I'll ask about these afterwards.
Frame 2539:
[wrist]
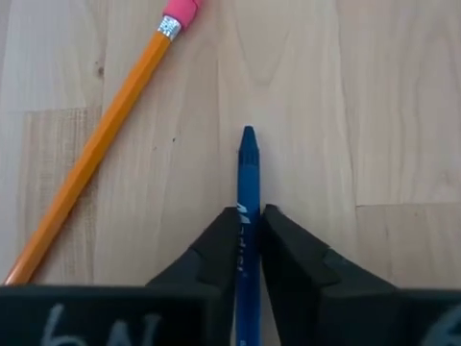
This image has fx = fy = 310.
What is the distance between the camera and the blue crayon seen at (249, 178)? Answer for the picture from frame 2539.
It's about 0.094m away.
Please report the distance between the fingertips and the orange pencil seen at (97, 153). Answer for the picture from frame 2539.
About 0.058m.
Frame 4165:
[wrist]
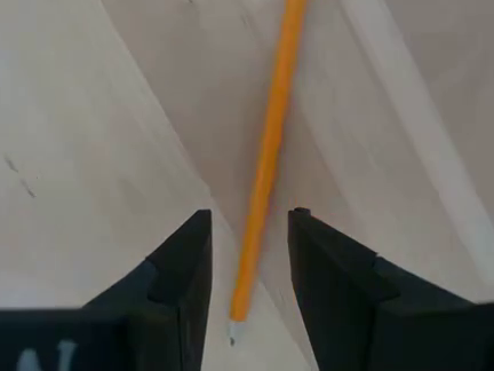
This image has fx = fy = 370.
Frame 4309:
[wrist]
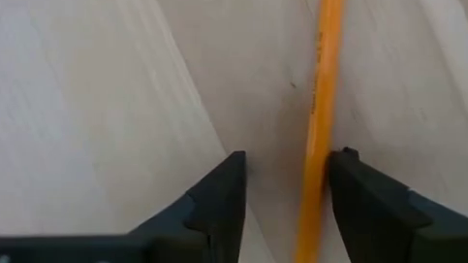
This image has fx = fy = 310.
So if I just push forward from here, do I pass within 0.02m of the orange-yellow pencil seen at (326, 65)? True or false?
false
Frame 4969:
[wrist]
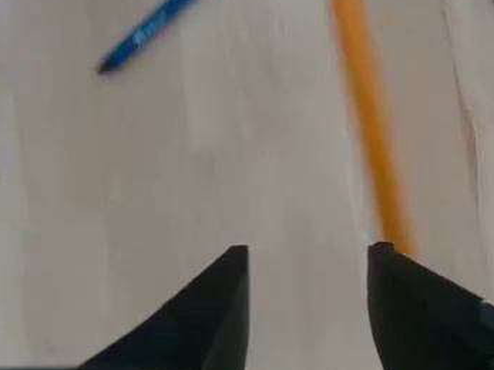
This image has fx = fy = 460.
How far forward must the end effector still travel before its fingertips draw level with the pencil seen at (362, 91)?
Still 0.148m.
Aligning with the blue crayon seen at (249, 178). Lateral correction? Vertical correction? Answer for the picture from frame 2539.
The move is 0.002m left and 0.021m up.
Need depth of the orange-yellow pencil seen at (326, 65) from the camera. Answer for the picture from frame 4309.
Roughly 0.099m.
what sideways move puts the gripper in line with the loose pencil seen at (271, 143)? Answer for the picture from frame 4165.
0.010m right to line up with the loose pencil seen at (271, 143).
